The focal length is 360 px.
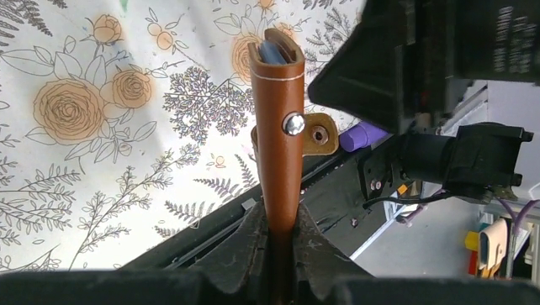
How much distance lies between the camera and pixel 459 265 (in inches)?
26.95

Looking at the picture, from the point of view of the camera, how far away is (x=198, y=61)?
11.21 inches

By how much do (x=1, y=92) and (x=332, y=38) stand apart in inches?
11.35

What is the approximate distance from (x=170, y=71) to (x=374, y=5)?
15.5cm

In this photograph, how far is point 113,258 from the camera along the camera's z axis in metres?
0.258

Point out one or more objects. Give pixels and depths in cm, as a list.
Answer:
- card holder [278, 169]: 10.1 cm

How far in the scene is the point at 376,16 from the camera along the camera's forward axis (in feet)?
0.595

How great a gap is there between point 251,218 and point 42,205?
17.2 cm

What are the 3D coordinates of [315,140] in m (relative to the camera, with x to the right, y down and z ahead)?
(0.021, -0.005, 0.164)

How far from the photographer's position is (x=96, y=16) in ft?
0.771

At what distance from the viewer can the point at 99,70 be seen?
24.0 centimetres

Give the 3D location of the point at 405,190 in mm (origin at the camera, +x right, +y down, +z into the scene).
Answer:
(189, 53, 494)

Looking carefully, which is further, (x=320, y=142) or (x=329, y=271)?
(x=320, y=142)

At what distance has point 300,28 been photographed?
1.141 feet

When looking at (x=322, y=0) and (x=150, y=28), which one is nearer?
(x=150, y=28)

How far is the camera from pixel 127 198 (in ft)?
0.853

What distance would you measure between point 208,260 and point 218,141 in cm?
22.2

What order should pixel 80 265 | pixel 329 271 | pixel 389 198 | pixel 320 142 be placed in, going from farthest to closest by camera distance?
pixel 389 198 > pixel 80 265 > pixel 320 142 > pixel 329 271
